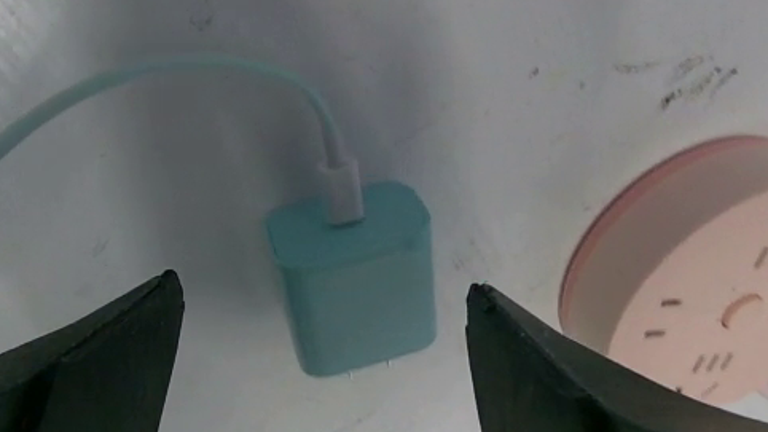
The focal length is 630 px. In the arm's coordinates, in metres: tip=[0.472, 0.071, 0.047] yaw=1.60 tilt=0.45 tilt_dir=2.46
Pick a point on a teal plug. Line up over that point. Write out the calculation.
Teal plug: at (359, 286)
Where the gripper would land: (316, 277)
Gap right in the picture ≈ 0.011 m
Gap up in the picture ≈ -0.005 m
Picture right, in the arm's axes = (cos(yaw), sin(yaw)) = (cos(1.60), sin(1.60)) = (-0.029, 1.000)
Picture up, in the arm's axes = (-sin(yaw), cos(yaw)) = (-1.000, -0.029)
Move = gap right * picture right + gap up * picture up = 0.011 * (-0.029, 1.000) + (-0.005) * (-1.000, -0.029) = (0.005, 0.011) m
Goal = tip + move = (0.472, 0.071) + (0.005, 0.011) = (0.477, 0.082) m
Length of the move = sqrt(0.005^2 + 0.011^2) = 0.012 m
Already lined up (within 0.02 m)? 0.012 < 0.02, so yes
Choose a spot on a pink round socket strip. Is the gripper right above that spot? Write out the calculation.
Pink round socket strip: at (709, 279)
Where the gripper would land: (316, 277)
Gap right in the picture ≈ 0.122 m
Gap up in the picture ≈ -0.022 m
Picture right, in the arm's axes = (cos(yaw), sin(yaw)) = (cos(1.60), sin(1.60)) = (-0.029, 1.000)
Picture up, in the arm's axes = (-sin(yaw), cos(yaw)) = (-1.000, -0.029)
Move = gap right * picture right + gap up * picture up = 0.122 * (-0.029, 1.000) + (-0.022) * (-1.000, -0.029) = (0.018, 0.123) m
Goal = tip + move = (0.472, 0.071) + (0.018, 0.123) = (0.490, 0.194) m
Length of the move = sqrt(0.018^2 + 0.123^2) = 0.124 m
Lined up (within 0.02 m)? 0.124 >= 0.02, so no
